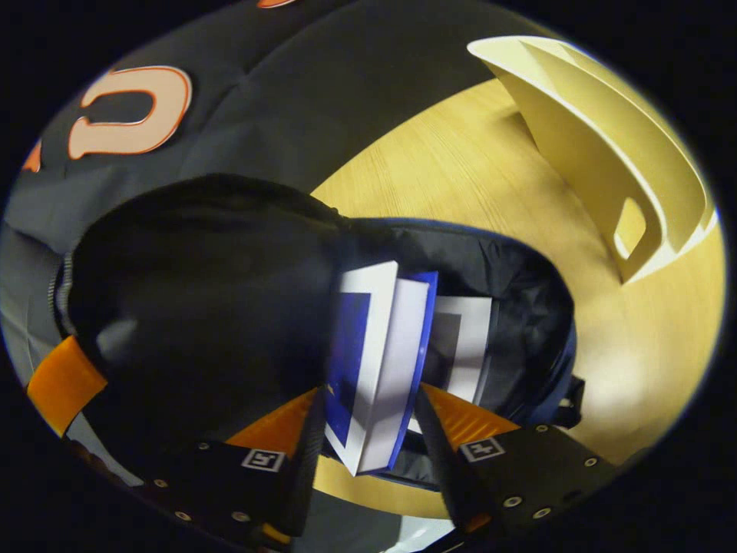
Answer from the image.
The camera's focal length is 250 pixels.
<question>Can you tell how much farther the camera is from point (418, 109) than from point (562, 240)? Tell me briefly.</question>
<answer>Something like 167 mm.</answer>
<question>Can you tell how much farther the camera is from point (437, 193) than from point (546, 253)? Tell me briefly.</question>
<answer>Something like 107 mm.</answer>
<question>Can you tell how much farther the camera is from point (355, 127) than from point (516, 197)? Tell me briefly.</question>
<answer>Something like 158 mm.</answer>
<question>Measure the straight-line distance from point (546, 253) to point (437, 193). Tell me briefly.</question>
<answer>I get 171 mm.</answer>
